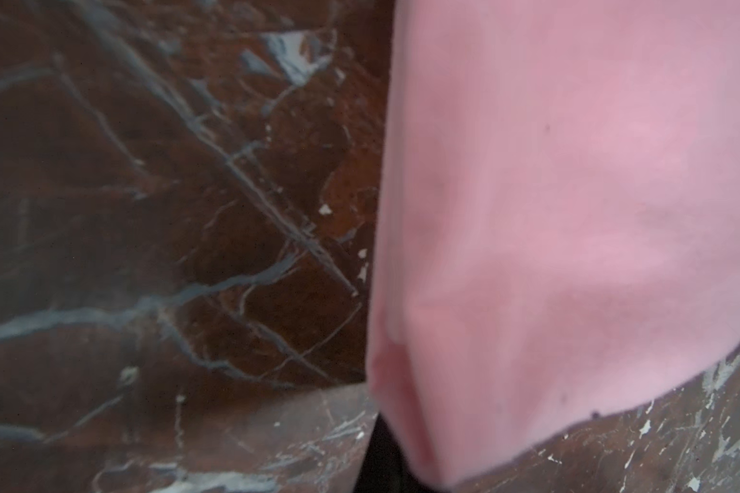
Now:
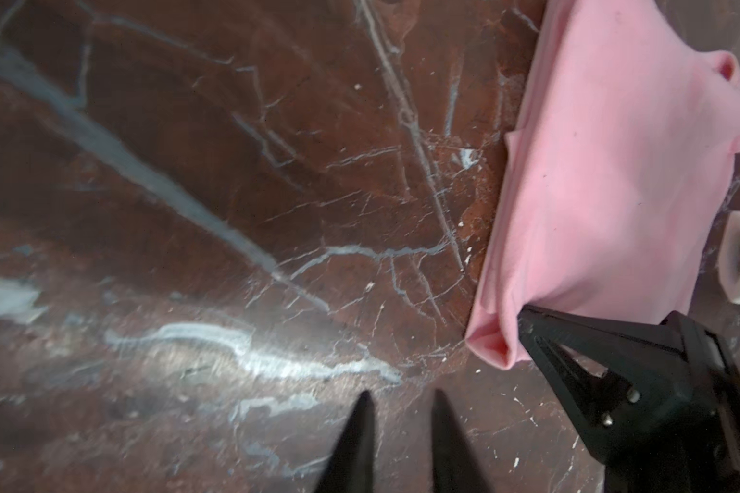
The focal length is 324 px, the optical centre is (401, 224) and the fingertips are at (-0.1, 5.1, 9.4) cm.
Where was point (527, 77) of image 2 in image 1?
out of view
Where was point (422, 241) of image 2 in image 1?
[232, 265]
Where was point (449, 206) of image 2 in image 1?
[279, 180]
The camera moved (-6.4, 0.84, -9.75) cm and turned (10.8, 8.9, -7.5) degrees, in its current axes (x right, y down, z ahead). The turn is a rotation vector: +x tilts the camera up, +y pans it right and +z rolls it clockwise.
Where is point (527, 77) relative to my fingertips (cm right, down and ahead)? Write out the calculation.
Same point in image 1: out of view, so can't triangulate
Estimated depth ≈ 17.6 cm
Right of the camera ≈ 6.9 cm
Down from the camera ≈ -7.5 cm
From the fingertips = (right, down, depth) − fingertips = (6.9, -7.5, 17.6) − (-0.1, 5.1, 9.4) = (7.0, -12.6, 8.2) cm
Between the fingers? no
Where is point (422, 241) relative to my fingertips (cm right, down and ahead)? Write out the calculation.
Same point in image 1: (232, 265)
Lens distortion: small
Without the rotation = (232, 265) rotated by (-10.8, -8.9, 7.5) degrees = (144, 307)
Shift in x = 144 − 422 = -278 px
Pixels from centre = 144 − 401 = -257 px
Depth = (focal length × move right − pixels from centre × move ahead) / shift = (324 × (-6.4) − (-257) × (-9.75)) / (-278) = (-2073.6 − 2505.75) / (-278) = -4579.35 / (-278) = 16.5 cm
Right of the camera = (x − centre x) × depth / focal length = (422 − 401) × 16.5 / 324 = 1.1 cm
Down from the camera = (y − centre y) × depth / focal length = (241 − 224) × 16.5 / 324 = 0.9 cm
From the fingertips = (right, down, depth) − fingertips = (1.1, 0.9, 16.5) − (-0.1, 5.1, 9.4) = (1.2, -4.2, 7.1) cm
Between the fingers? no
